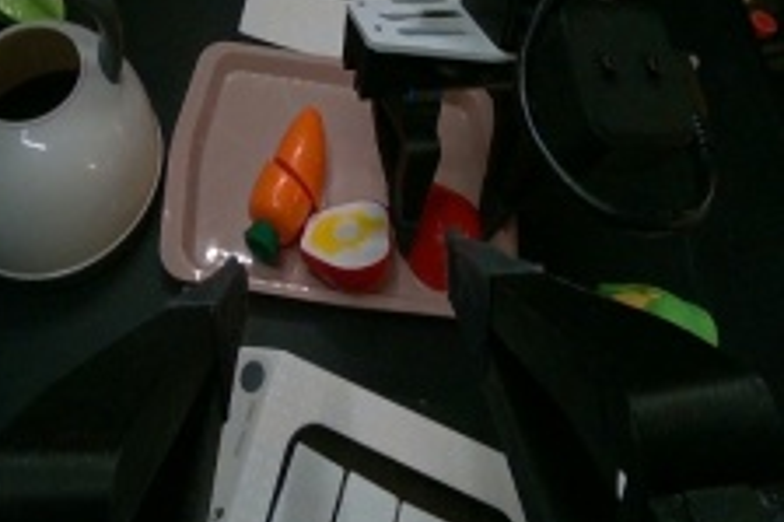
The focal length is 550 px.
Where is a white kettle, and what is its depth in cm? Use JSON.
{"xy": [36, 148], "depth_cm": 26.8}
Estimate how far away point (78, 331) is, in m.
0.291
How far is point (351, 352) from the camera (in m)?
0.303
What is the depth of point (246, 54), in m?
0.386
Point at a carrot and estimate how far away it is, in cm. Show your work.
Location: (295, 162)
Endpoints: (262, 169), (316, 201)
Apparent span = sqrt((316 - 262)^2 + (201 - 169)^2) = 63 px
True span ≈ 3.4 cm
Depth = focal length * true span / apparent span = 550 * 3.4 / 63 = 29.7 cm
